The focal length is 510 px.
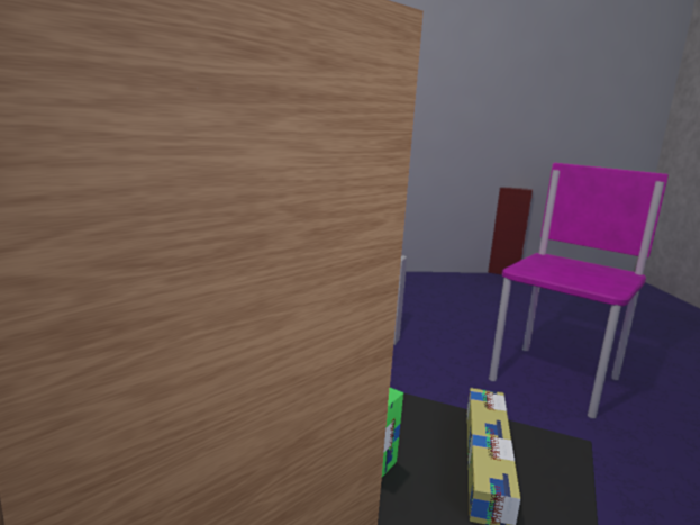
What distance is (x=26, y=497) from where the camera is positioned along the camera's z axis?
0.247 metres

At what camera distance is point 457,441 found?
64.0cm

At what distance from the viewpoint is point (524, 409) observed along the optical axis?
184.8cm

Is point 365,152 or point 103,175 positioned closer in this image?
point 103,175

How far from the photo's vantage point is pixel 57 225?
0.229 metres

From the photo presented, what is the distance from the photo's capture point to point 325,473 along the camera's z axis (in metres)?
0.415

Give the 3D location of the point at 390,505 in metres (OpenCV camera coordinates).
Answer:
(0.042, 0.252, 0.527)

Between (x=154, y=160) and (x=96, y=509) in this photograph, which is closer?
(x=154, y=160)

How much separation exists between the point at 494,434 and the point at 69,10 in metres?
0.564

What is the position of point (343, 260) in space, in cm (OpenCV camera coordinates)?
(-0.5, -0.2, 36.9)

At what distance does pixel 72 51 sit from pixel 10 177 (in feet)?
0.194

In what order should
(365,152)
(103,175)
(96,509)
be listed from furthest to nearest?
(365,152) → (96,509) → (103,175)

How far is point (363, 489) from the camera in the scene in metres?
0.462

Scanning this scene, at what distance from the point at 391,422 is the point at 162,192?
1.284 feet

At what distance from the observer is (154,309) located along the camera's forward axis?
0.272 m

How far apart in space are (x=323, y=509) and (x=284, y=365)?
0.509ft

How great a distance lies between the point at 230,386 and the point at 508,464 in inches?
13.99

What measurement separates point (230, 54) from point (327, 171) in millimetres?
97

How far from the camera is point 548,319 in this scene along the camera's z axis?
8.930 feet

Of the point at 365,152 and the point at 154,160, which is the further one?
the point at 365,152

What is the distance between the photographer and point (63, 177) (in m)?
0.226

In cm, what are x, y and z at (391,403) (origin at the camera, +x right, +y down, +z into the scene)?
(4.5, 15.1, 54.7)

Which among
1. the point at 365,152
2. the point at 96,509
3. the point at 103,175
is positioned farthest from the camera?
the point at 365,152
